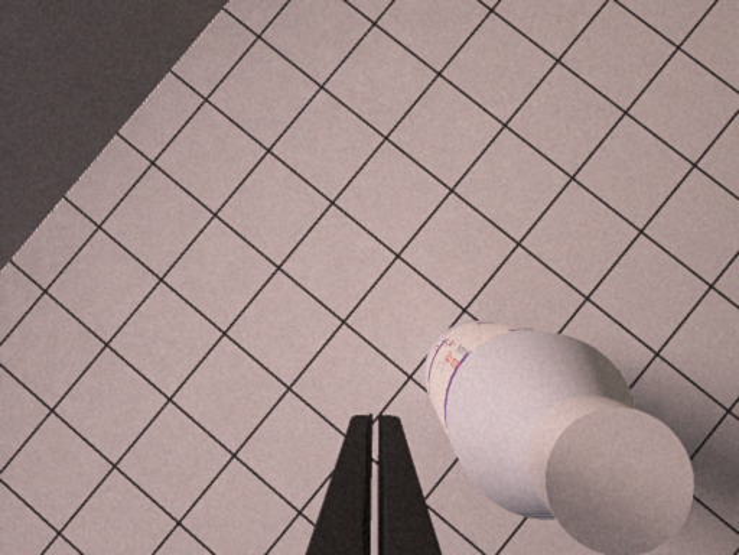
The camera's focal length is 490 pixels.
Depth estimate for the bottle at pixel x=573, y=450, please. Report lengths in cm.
approximately 10.0cm
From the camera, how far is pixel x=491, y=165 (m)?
approximately 0.258m
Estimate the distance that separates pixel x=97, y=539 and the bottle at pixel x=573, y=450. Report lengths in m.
approximately 0.260m
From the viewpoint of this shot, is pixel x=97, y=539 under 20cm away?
no
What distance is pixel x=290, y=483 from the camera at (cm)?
approximately 25.2cm
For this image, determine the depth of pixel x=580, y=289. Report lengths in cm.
approximately 25.3cm
